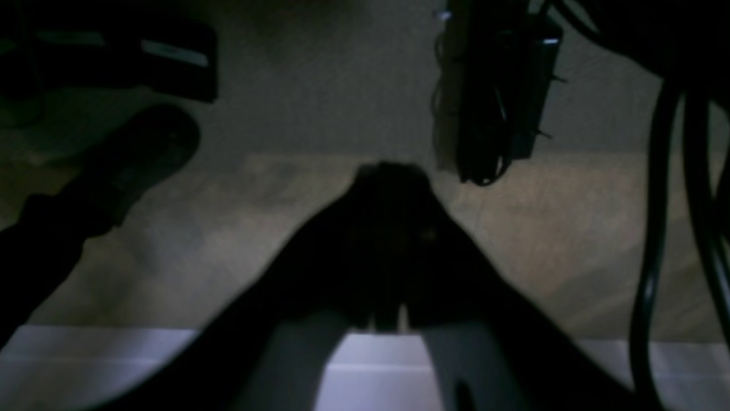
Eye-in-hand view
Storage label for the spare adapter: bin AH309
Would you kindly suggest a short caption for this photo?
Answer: Dim view past a dark gripper
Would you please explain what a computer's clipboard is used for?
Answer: It temporarily holds copied or cut content so that it can be pasted elsewhere.
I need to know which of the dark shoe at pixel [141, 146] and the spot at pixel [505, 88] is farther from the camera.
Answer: dark shoe
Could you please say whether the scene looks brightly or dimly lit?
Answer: Dimly lit
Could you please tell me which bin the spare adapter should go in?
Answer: Bin AH309
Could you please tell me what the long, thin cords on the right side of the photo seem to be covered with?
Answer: They seem to be covered in smooth black plastic or rubber.
